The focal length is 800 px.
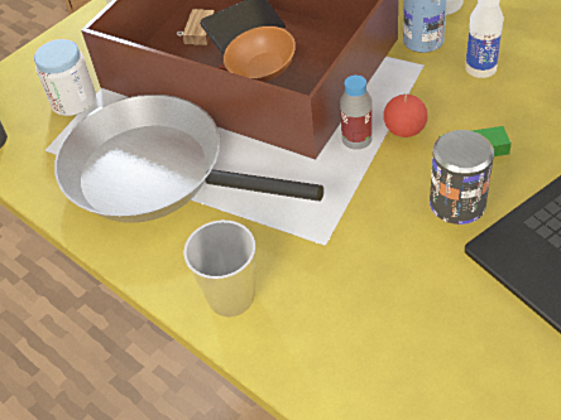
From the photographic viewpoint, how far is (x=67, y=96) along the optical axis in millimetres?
1233

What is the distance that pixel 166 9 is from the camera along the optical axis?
1.39 metres

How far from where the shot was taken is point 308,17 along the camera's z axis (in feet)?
4.50

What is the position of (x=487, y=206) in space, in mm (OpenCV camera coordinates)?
(276, -6, 1082)

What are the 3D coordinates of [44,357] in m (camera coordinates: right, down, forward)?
(-0.602, 0.376, 2.068)

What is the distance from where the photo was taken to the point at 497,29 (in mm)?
1174

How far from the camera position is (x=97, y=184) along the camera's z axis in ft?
3.82

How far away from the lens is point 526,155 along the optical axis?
1.13m

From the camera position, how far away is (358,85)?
3.584ft

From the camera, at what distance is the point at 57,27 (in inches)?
56.23

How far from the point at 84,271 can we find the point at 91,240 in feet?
3.83

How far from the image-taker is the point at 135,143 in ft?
3.98

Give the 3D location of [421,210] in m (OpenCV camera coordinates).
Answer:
(0.190, -0.001, 1.087)
